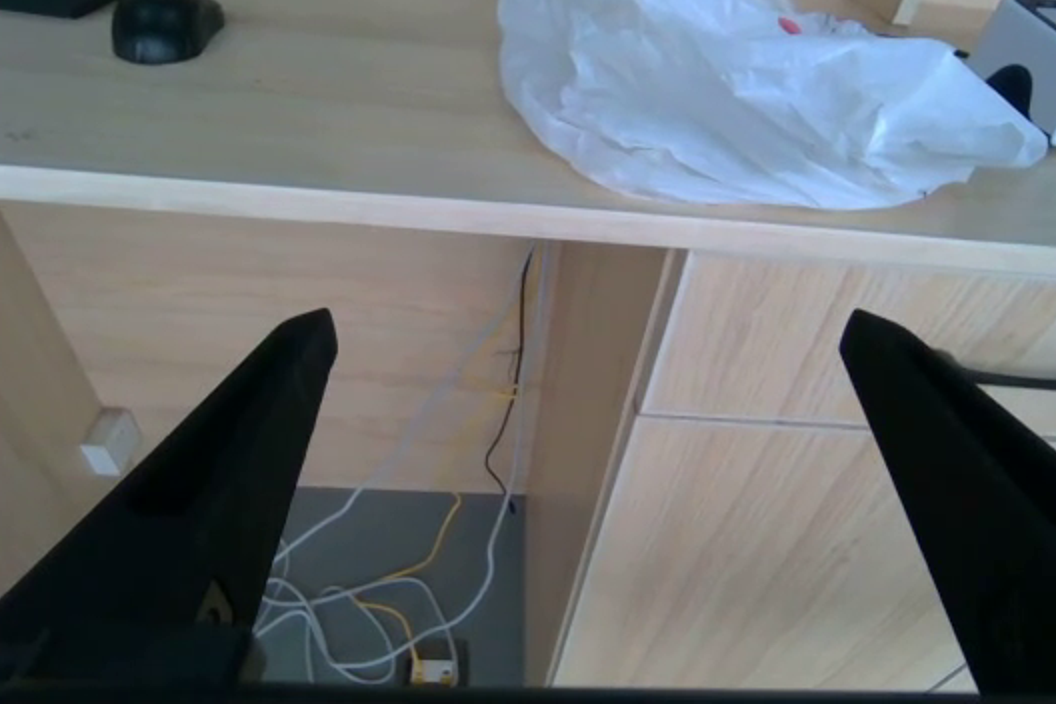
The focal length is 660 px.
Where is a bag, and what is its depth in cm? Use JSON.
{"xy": [749, 85], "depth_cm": 25.9}
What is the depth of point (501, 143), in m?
0.355
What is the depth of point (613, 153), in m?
0.304
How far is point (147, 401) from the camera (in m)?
1.046
